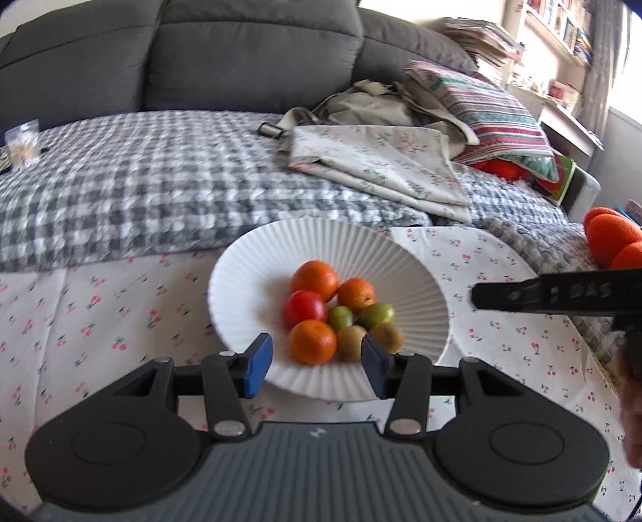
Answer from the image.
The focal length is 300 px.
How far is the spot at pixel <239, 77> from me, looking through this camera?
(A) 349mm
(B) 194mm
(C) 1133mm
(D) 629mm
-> (D)
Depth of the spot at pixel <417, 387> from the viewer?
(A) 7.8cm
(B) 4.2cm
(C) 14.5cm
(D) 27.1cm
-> (A)
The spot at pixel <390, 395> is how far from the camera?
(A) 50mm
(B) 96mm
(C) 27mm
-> (B)
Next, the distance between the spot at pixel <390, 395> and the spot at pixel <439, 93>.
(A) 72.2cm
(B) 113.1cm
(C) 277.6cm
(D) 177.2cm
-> (A)
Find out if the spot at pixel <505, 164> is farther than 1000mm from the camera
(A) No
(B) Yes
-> (A)
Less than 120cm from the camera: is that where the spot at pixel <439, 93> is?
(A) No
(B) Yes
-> (B)
